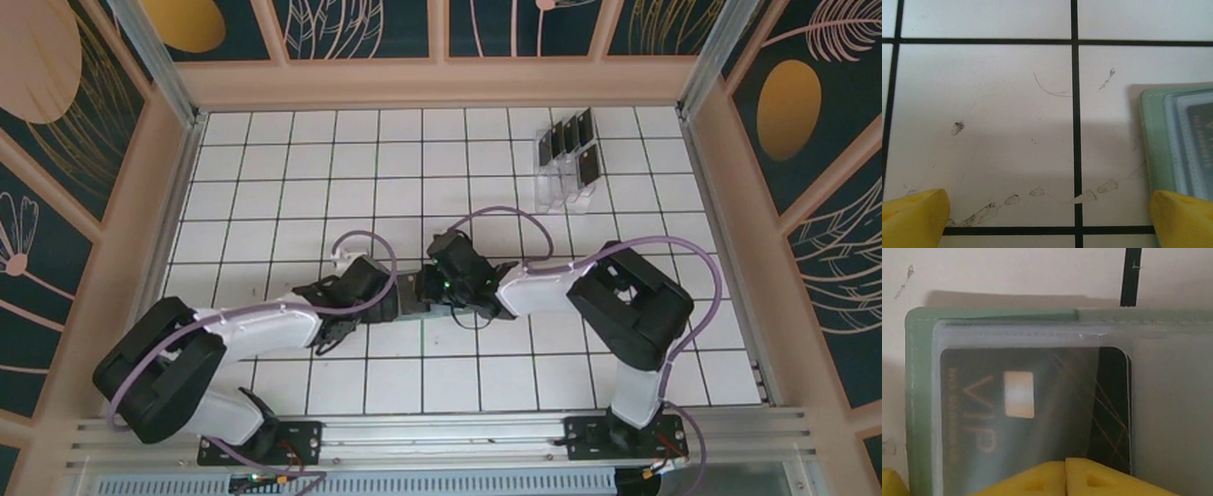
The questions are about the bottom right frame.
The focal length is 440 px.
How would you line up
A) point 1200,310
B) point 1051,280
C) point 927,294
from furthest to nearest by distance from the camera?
point 927,294 → point 1051,280 → point 1200,310

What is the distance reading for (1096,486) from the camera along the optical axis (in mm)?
82

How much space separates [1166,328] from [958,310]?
64 millimetres

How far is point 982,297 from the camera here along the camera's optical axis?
124 millimetres

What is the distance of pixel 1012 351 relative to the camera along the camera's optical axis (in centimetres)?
11.1

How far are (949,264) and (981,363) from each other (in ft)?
0.119

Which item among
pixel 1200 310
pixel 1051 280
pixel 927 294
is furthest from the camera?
pixel 927 294

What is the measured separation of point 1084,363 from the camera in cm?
10.1

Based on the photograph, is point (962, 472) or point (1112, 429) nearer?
point (1112, 429)

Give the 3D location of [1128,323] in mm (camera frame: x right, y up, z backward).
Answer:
(18, 11, -97)

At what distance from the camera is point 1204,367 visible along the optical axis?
8.9cm

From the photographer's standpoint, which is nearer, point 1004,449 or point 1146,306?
point 1146,306

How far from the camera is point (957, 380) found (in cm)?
12.2

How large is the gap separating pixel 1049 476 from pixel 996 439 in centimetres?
3.7

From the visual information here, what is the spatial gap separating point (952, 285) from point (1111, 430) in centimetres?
6.6

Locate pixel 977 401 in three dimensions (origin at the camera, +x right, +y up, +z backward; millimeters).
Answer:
(-19, -8, -119)

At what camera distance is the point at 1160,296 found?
0.094 m

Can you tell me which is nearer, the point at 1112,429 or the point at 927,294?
the point at 1112,429

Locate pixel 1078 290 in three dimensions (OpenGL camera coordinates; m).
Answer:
(0.008, 0.020, -0.106)

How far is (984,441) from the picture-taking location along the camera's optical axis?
0.120 meters

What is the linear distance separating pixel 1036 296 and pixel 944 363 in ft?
0.109

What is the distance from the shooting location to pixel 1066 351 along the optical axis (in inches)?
4.06
